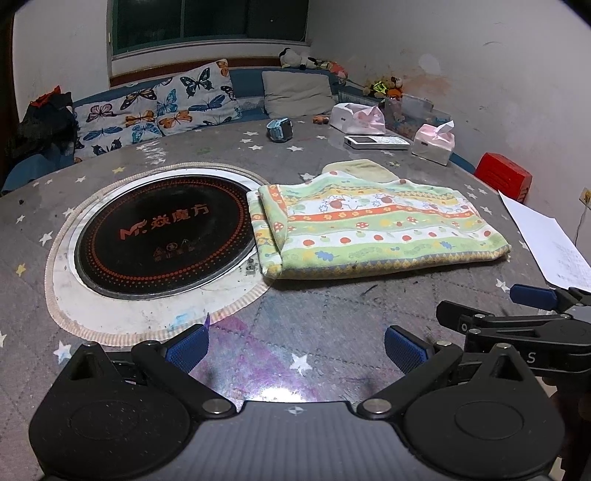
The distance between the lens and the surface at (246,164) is 16.0 in.
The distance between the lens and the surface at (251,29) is 81.8 in.
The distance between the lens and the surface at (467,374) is 3.2 in.
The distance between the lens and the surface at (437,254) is 9.8 in.
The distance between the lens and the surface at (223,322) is 7.9 in.
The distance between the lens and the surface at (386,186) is 13.9 in.
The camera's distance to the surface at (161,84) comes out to 54.7 in.
